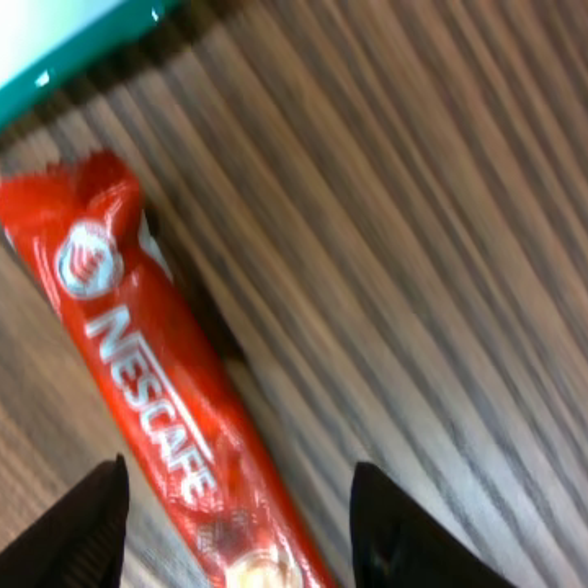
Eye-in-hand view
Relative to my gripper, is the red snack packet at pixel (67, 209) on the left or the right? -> Left.
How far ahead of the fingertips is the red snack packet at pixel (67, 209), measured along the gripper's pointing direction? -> 31 mm.
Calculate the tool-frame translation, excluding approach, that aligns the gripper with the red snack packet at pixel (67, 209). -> Left 34 mm, up 42 mm.
